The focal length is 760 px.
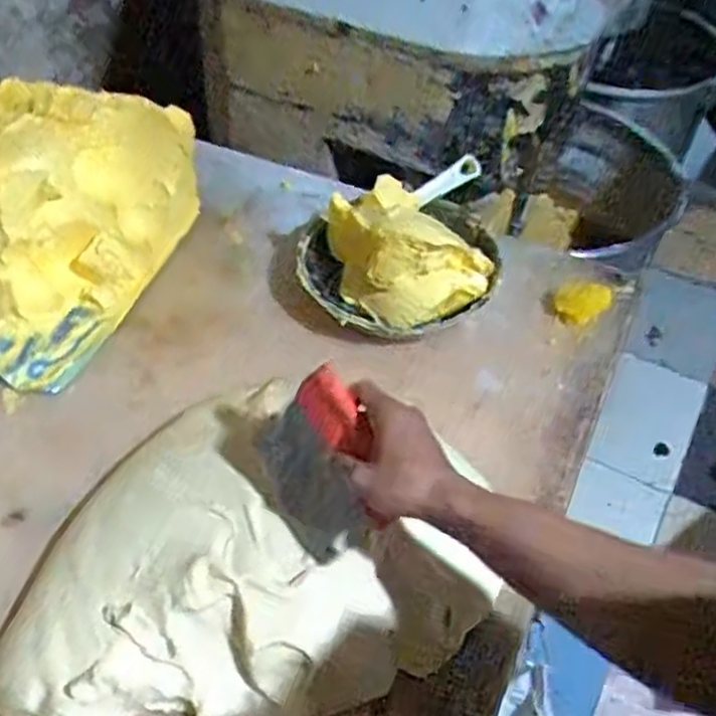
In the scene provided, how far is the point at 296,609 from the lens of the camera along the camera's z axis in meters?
0.625

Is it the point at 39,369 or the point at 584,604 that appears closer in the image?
the point at 584,604

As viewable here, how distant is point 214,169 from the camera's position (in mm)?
1172

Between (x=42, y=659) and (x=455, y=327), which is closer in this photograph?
(x=42, y=659)

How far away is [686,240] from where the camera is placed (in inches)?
97.00

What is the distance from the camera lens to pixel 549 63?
4.027ft

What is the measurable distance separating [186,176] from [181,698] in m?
0.677

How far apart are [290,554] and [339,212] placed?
459 millimetres

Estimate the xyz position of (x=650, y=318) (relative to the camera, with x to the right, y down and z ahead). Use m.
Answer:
(0.755, -0.103, 1.963)

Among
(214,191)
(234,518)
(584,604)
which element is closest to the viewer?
(584,604)

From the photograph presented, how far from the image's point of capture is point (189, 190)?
1053 mm

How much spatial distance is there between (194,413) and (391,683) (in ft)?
1.079

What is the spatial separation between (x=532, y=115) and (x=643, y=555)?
2.723ft

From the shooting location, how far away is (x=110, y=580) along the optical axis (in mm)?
671

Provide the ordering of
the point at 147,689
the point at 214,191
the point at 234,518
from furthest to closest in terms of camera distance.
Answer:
the point at 214,191 > the point at 234,518 > the point at 147,689

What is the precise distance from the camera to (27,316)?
922 millimetres

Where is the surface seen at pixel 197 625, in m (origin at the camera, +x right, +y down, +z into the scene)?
(-0.133, 0.223, 0.632)

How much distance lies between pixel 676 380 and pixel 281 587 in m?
1.792

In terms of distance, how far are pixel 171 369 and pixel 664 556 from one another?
59.0cm

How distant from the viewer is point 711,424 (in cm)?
177.0

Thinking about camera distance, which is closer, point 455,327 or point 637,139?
point 455,327

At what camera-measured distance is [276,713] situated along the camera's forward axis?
0.622 metres

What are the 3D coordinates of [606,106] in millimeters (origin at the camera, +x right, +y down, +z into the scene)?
(502, -508, 1530)
